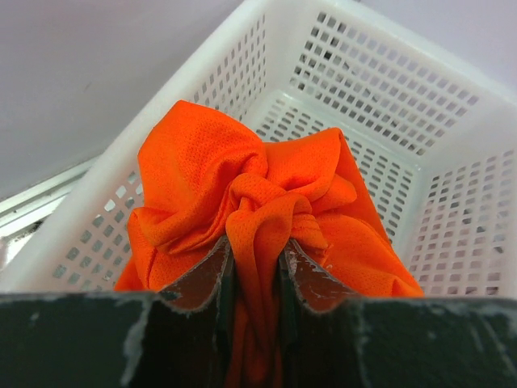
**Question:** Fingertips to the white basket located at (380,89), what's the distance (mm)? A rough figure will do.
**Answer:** 229

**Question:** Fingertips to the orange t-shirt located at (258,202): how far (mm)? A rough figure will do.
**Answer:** 32

